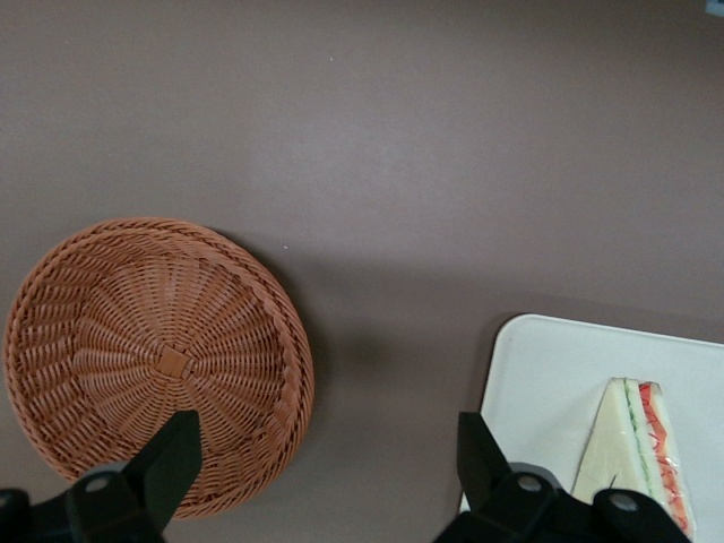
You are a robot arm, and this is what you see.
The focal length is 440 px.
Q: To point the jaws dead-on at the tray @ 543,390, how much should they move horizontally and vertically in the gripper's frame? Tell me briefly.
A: It's 7.7 in right and 4.3 in down.
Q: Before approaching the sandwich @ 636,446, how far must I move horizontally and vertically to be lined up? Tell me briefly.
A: I'd say 10.4 in right and 5.6 in down.
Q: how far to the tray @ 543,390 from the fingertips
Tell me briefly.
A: About 13.8 in straight-line.
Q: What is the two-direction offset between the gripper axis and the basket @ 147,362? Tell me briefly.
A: Go 8.1 in left and 3.1 in down.
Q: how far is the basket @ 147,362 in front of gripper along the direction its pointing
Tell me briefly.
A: Estimated 10.7 in.
